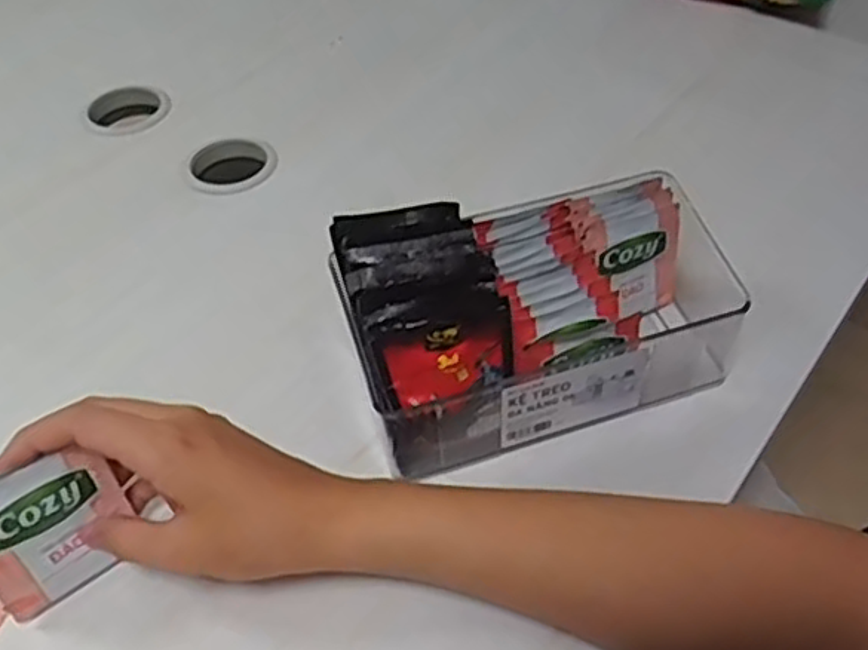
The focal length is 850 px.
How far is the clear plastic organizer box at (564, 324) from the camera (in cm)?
48.7
